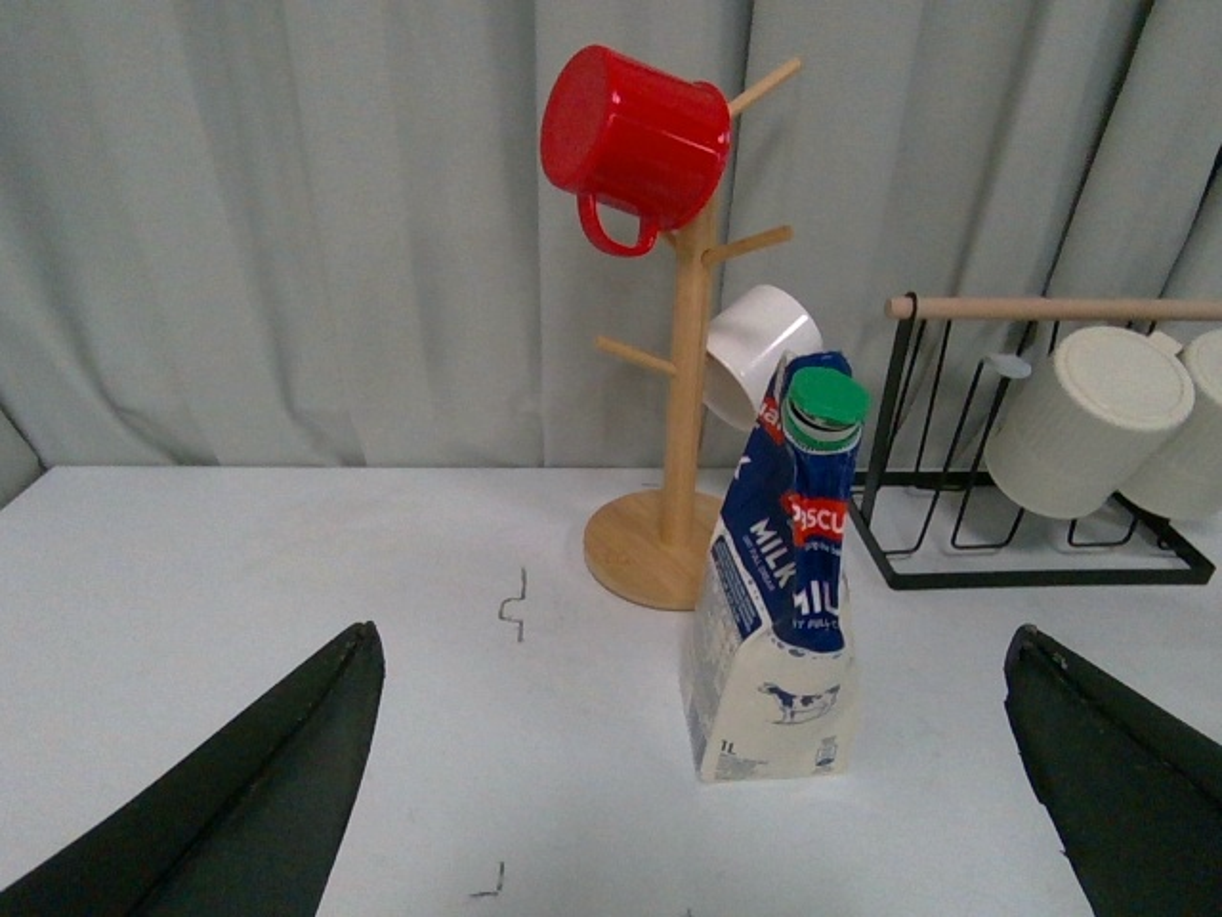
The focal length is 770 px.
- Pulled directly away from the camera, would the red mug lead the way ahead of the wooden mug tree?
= no
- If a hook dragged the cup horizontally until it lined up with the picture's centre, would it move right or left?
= left
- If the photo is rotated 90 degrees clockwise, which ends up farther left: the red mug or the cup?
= the cup
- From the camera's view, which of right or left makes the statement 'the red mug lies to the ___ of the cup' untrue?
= right
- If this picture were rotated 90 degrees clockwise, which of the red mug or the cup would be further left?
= the cup
